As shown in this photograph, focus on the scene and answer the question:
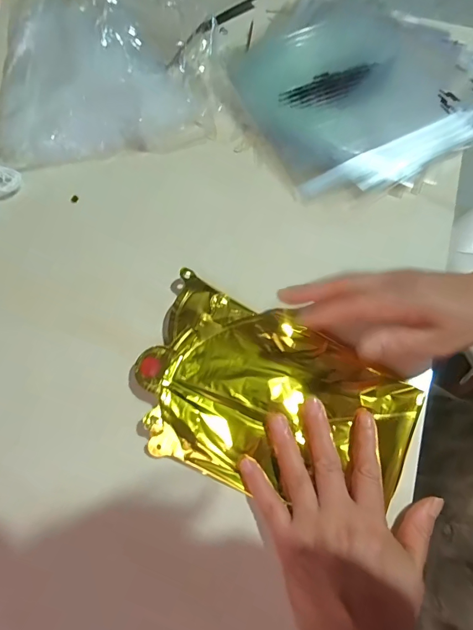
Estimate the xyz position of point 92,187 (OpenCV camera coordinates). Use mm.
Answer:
(-145, -128, 406)

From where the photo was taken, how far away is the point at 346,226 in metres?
0.38

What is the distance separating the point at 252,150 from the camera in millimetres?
417

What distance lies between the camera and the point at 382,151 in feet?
1.31

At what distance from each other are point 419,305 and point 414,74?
0.32 meters

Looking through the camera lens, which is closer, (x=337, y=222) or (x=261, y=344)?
(x=261, y=344)

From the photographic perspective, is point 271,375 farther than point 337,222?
No

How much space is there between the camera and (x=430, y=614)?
263 millimetres

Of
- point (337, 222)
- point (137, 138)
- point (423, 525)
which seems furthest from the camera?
point (137, 138)

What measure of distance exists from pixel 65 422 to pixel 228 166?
11.49 inches

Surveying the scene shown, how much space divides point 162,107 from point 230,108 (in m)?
0.07

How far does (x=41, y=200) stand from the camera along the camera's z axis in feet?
1.30

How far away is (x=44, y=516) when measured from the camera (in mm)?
285

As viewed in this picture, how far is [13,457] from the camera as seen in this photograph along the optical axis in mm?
309

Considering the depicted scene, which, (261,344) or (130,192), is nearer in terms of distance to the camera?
(261,344)

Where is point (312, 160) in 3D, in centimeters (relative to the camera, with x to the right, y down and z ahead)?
(8.0, -15.9, 40.3)

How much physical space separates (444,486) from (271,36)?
1.721 ft

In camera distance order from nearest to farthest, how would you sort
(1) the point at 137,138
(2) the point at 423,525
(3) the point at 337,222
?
1. (2) the point at 423,525
2. (3) the point at 337,222
3. (1) the point at 137,138

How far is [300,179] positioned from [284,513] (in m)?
0.31

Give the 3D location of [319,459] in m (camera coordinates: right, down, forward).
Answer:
(0.062, 0.107, 0.279)

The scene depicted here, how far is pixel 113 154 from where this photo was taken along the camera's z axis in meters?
0.42

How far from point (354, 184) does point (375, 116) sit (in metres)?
0.09

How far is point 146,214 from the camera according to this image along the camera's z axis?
401mm
